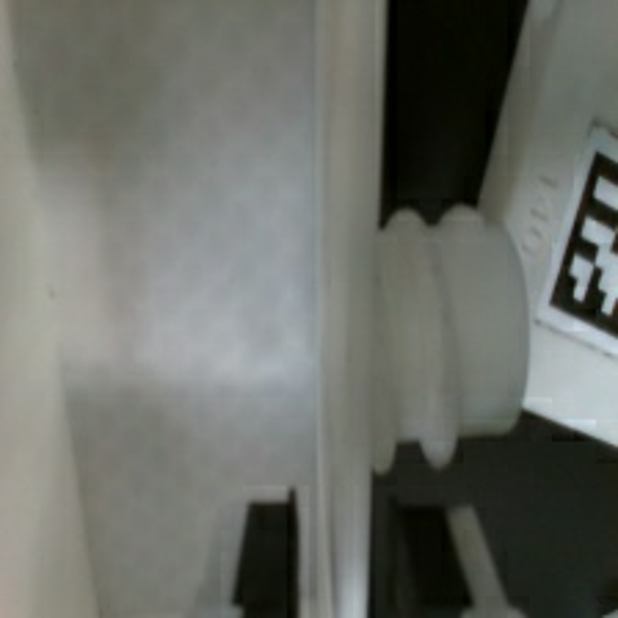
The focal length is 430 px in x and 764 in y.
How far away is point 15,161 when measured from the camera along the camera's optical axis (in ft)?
0.27

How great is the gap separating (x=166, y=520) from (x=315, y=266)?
0.05m

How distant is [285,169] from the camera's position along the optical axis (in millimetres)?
95

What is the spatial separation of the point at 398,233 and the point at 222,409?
0.06 meters

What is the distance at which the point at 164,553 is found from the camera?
4.52 inches

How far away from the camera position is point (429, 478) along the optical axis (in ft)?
0.39

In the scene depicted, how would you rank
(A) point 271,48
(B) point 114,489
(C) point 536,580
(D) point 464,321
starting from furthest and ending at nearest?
(C) point 536,580, (B) point 114,489, (A) point 271,48, (D) point 464,321

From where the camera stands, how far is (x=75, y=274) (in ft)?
0.30

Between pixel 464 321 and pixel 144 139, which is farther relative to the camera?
pixel 144 139

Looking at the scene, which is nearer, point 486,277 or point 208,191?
point 486,277

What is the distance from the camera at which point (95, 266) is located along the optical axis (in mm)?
95

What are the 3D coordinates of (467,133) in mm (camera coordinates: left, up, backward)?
(-35, 22, -99)

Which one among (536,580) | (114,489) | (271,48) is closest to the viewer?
(271,48)

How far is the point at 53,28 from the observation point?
8.5cm

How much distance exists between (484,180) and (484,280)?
37 millimetres

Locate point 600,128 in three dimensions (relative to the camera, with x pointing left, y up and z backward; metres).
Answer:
(-0.057, 0.020, -0.087)

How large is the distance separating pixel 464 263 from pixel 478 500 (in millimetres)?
69

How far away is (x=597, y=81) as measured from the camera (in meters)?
0.09

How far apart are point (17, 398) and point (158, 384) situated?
29mm

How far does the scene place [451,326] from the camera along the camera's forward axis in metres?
0.07

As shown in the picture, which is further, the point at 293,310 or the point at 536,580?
the point at 536,580

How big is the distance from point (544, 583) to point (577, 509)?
0.054ft

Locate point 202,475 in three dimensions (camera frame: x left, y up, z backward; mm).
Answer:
(28, -25, -111)
